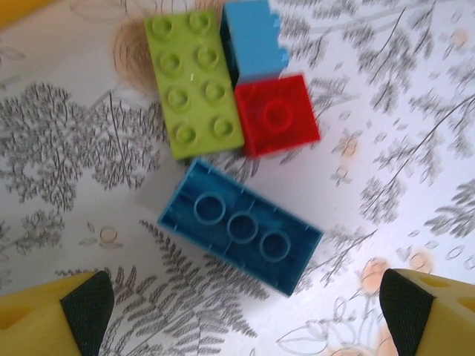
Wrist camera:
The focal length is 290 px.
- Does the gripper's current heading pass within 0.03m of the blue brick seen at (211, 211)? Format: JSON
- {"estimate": true}
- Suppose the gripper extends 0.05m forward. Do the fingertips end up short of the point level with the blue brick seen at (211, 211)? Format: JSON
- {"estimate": false}
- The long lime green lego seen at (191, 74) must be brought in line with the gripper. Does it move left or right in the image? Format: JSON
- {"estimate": "right"}
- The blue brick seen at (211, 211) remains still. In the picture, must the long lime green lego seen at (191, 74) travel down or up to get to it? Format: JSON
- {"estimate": "down"}
